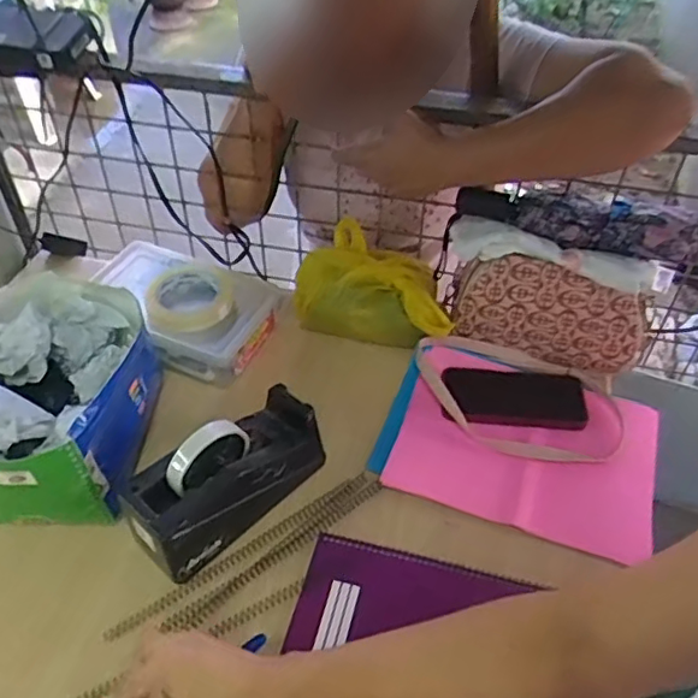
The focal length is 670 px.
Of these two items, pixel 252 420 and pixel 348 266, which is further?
pixel 348 266

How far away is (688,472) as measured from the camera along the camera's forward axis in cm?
109.5

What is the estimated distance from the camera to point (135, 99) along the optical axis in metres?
0.845

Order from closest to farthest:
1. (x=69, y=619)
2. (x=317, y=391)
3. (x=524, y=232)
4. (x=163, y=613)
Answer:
(x=163, y=613) < (x=69, y=619) < (x=524, y=232) < (x=317, y=391)

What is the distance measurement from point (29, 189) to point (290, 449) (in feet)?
2.108

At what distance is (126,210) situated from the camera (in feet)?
3.321

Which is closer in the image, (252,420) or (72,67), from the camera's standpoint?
(252,420)

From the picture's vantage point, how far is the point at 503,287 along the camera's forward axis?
0.821 metres

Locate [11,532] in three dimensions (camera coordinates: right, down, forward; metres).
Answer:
(-0.366, 0.199, 0.728)

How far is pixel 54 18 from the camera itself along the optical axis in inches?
31.70

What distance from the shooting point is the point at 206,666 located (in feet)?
1.572

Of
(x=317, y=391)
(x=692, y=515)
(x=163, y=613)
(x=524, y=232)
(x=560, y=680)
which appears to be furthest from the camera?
(x=692, y=515)

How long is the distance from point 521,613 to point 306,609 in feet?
0.878

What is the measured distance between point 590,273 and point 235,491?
1.553 feet

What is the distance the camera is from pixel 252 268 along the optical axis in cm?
101.2

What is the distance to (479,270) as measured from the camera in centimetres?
81.2

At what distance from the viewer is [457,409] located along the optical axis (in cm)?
80.8

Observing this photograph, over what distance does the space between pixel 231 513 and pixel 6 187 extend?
68.8 cm

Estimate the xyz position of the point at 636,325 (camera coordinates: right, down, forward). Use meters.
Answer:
(0.352, -0.029, 0.824)

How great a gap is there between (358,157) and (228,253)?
0.294m

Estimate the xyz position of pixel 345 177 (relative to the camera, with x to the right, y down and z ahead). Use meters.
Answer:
(-0.004, -0.231, 0.904)

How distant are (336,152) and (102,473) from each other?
455 millimetres
